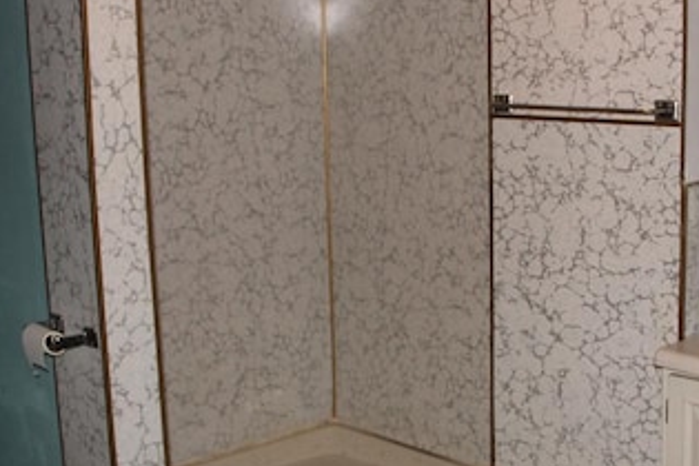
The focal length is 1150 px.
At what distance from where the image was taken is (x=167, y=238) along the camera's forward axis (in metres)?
3.70

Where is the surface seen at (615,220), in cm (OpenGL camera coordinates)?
(61, 3, -261)

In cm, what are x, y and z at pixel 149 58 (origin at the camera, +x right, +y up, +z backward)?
(-61, 53, -360)

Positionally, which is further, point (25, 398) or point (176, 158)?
point (176, 158)

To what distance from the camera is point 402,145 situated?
148 inches

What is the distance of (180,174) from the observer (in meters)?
3.72

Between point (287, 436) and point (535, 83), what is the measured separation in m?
1.81

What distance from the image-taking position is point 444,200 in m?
3.65

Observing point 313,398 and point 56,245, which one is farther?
point 313,398

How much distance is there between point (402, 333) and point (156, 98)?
43.5 inches

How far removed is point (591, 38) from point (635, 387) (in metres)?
0.81

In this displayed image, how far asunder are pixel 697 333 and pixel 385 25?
1632mm

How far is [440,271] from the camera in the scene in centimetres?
370

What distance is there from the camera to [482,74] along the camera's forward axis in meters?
3.47

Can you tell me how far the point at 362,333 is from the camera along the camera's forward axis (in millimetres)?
4019

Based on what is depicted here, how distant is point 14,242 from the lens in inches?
116

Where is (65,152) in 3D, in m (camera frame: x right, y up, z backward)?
(-0.63, 0.18, -2.66)

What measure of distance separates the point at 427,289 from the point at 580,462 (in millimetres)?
1106

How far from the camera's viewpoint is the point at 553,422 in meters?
2.81

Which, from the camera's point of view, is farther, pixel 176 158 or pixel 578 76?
pixel 176 158

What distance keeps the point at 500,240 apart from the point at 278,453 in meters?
1.47
